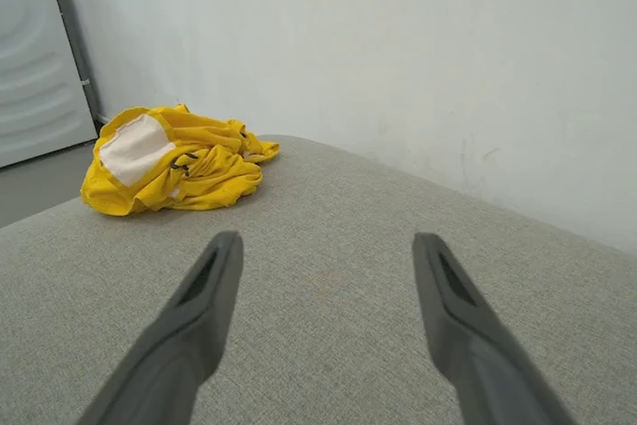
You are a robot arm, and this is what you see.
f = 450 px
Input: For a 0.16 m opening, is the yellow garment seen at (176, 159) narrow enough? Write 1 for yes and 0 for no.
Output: 1
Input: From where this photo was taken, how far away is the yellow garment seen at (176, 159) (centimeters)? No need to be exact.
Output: 42 cm
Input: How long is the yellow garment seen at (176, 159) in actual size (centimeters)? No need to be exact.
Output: 21 cm
